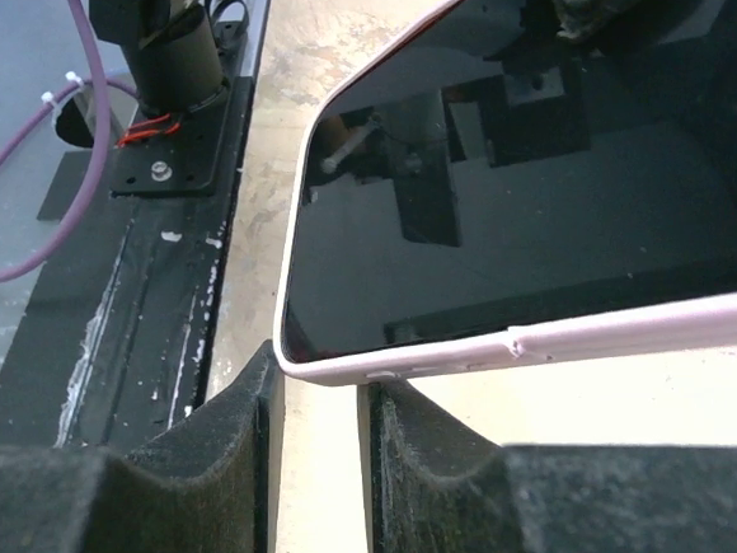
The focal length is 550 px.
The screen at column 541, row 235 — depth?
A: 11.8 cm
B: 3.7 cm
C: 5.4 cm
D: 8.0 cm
D: 8.0 cm
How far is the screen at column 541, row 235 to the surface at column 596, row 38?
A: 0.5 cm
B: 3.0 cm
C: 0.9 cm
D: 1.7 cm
B: 3.0 cm
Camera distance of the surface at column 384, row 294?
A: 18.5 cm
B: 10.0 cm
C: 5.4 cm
B: 10.0 cm
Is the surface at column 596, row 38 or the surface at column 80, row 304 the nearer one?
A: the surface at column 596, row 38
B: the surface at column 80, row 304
A: the surface at column 596, row 38
